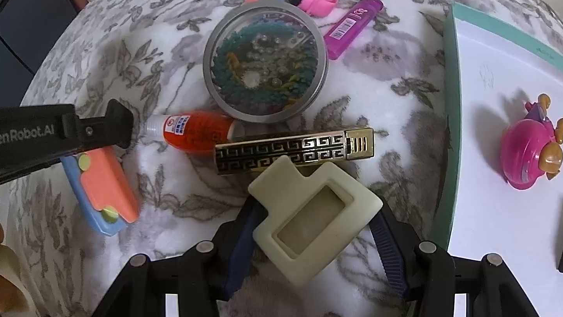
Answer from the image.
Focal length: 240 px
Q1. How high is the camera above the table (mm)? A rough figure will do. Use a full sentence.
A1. The camera is 129 millimeters above the table.

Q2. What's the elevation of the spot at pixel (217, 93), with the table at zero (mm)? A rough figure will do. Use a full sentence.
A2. Measured up from the table, the spot at pixel (217, 93) is at 32 millimeters.

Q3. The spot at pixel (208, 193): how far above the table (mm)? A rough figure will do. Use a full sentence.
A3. Relative to the table, the height of the spot at pixel (208, 193) is 0 millimeters.

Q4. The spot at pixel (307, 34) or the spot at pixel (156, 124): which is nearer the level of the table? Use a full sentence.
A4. Of the spot at pixel (307, 34) and the spot at pixel (156, 124), the spot at pixel (156, 124) is lower.

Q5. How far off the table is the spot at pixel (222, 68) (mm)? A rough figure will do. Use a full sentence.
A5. The spot at pixel (222, 68) is 37 millimeters above the table.

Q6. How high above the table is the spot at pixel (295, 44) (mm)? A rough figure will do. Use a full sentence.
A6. Measured up from the table, the spot at pixel (295, 44) is at 40 millimeters.

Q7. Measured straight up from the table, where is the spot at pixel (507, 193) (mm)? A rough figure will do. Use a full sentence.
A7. Measured up from the table, the spot at pixel (507, 193) is at 0 millimeters.

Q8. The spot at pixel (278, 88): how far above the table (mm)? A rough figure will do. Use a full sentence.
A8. Relative to the table, the height of the spot at pixel (278, 88) is 30 millimeters.

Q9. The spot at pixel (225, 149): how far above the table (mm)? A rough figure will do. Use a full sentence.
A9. Relative to the table, the height of the spot at pixel (225, 149) is 32 millimeters.

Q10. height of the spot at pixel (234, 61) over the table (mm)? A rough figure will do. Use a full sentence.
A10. Relative to the table, the height of the spot at pixel (234, 61) is 38 millimeters.

